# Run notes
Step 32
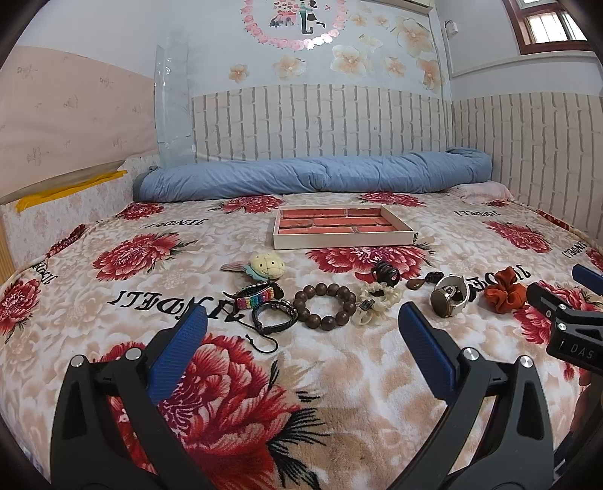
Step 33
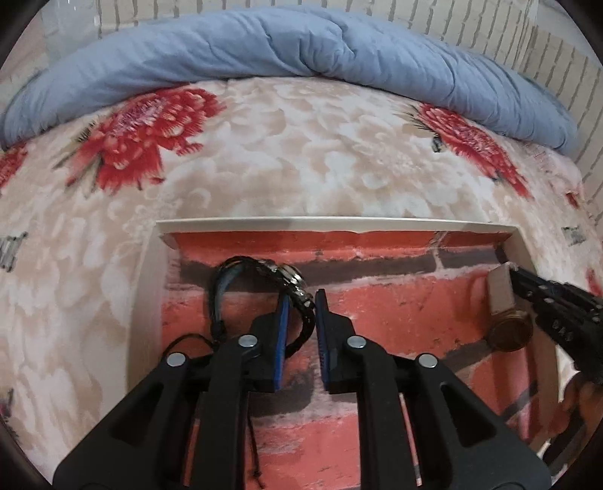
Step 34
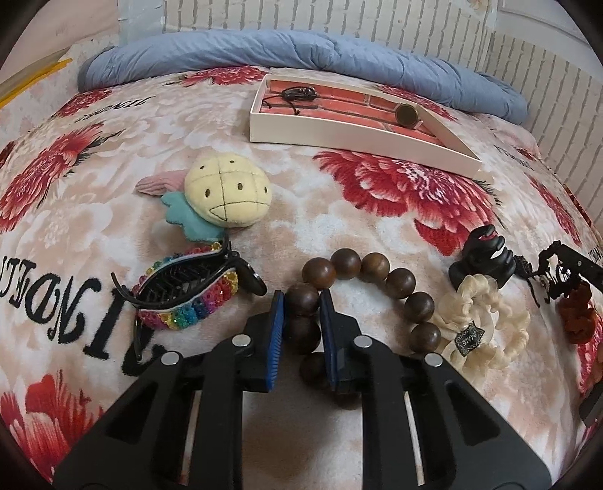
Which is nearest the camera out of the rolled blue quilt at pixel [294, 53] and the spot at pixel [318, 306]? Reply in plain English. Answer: The spot at pixel [318, 306] is nearer.
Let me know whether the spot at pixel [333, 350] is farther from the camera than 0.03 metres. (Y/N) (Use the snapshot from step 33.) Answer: Y
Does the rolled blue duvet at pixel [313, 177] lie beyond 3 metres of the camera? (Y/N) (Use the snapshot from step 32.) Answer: N
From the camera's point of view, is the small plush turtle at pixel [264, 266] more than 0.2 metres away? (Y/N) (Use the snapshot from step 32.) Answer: Y
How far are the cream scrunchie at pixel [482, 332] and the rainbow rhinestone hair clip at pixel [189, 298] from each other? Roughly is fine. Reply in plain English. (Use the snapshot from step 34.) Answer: About 0.17 metres.
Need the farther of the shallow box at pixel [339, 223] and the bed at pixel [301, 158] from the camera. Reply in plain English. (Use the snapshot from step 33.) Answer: The bed is further away.
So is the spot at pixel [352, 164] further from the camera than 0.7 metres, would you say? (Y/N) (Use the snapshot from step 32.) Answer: Y
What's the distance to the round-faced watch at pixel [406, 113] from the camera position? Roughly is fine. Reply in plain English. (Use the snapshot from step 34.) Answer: Close to 0.34 metres.
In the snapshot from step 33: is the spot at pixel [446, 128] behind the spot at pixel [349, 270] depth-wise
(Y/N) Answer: Y
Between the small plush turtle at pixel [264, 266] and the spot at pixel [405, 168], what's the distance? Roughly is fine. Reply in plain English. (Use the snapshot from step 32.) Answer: Somewhere around 0.97 metres.
